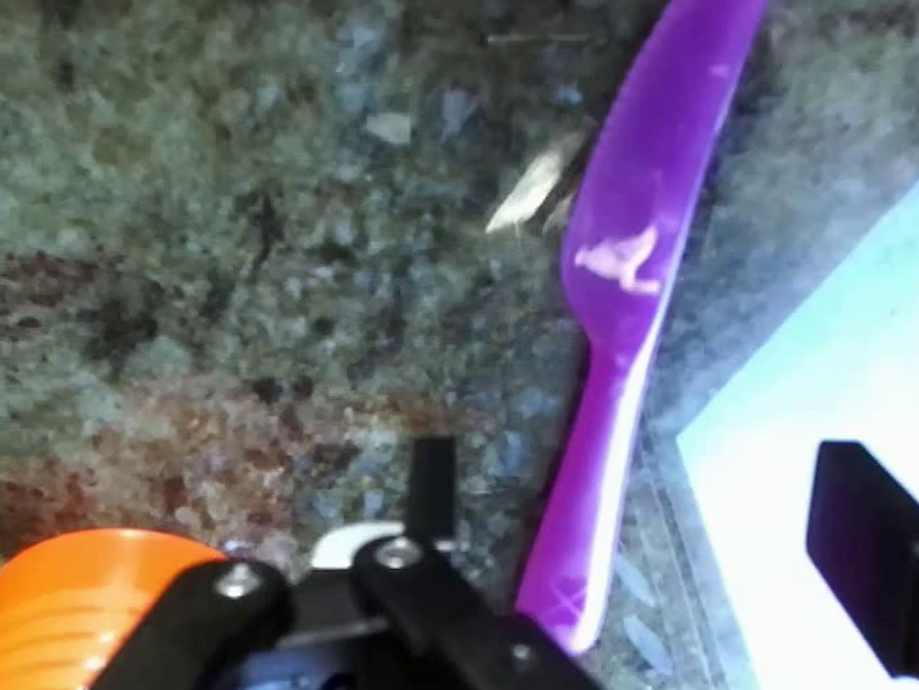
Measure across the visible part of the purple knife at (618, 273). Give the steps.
Actual span ≈ 2.2 cm
Edge pixels: (560, 257), (673, 288)
Span in pixels = √((673 − 560)² + (288 − 257)²) = 117 px
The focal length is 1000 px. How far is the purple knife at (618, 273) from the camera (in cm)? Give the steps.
Depth = focal length × actual span / span in pixels = 1000 × 2.2 / 117 = 18.8 cm
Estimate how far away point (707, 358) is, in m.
0.21
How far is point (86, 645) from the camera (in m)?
0.21
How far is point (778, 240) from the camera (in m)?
0.20
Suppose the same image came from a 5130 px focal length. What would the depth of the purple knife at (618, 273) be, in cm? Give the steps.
Depth = focal length × actual span / span in pixels = 5130 × 2.2 / 117 = 96.5 cm
